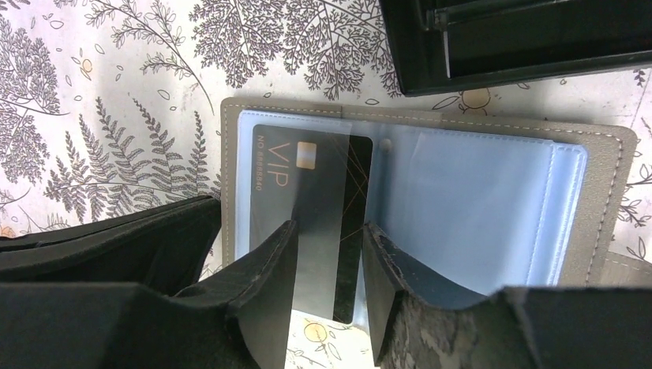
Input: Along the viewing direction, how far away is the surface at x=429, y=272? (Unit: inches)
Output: roughly 3.5 inches
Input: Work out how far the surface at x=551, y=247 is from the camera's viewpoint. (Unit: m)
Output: roughly 0.121 meters
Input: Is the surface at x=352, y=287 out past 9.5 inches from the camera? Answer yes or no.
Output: no
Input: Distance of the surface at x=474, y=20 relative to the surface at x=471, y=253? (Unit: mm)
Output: roughly 83 millimeters
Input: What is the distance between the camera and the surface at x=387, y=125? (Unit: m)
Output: roughly 0.140 meters
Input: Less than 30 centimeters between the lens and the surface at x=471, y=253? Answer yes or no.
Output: yes
